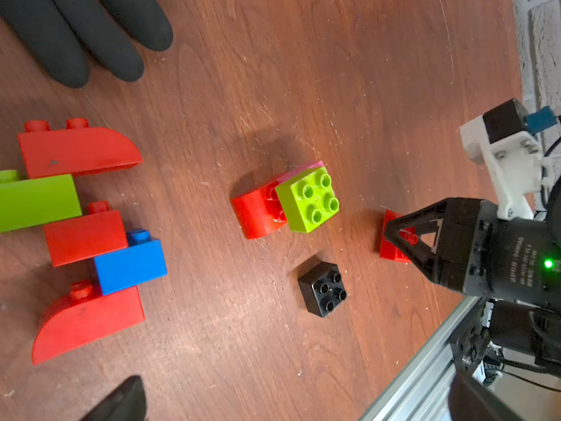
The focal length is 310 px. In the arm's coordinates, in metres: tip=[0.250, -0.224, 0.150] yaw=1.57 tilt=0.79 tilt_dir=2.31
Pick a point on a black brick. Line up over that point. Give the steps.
Black brick: at (323, 287)
Spot straight below the gripper: (177, 292)
Gap right in the picture ≈ 0.113 m
Gap up in the picture ≈ -0.009 m
Picture right, in the arm's axes = (cos(yaw), sin(yaw)) = (cos(1.57), sin(1.57)) = (0.001, 1.000)
Picture up, in the arm's axes = (-sin(yaw), cos(yaw)) = (-1.000, 0.001)
Move = gap right × picture right + gap up × picture up = 0.113 × (0.001, 1.000) + (-0.009) × (-1.000, 0.001) = (0.009, 0.113) m
New position = tip + move = (0.250, -0.224) + (0.009, 0.113) = (0.259, -0.111) m
Distance to move = √(0.009² + 0.113²) = 0.113 m
Lined up before moving (within 0.02 m)? 0.113 ≥ 0.02, so no
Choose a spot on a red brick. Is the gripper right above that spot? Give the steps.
Red brick: at (391, 253)
Spot straight below the gripper: (177, 292)
Gap right in the picture ≈ 0.213 m
Gap up in the picture ≈ 0.009 m
Picture right, in the arm's axes = (cos(yaw), sin(yaw)) = (cos(1.57), sin(1.57)) = (0.001, 1.000)
Picture up, in the arm's axes = (-sin(yaw), cos(yaw)) = (-1.000, 0.001)
Move = gap right × picture right + gap up × picture up = 0.213 × (0.001, 1.000) + 0.009 × (-1.000, 0.001) = (-0.009, 0.213) m
New position = tip + move = (0.250, -0.224) + (-0.009, 0.213) = (0.241, -0.011) m
Distance to move = √((-0.009)² + 0.213²) = 0.213 m
Lined up (within 0.02 m)? 0.213 ≥ 0.02, so no
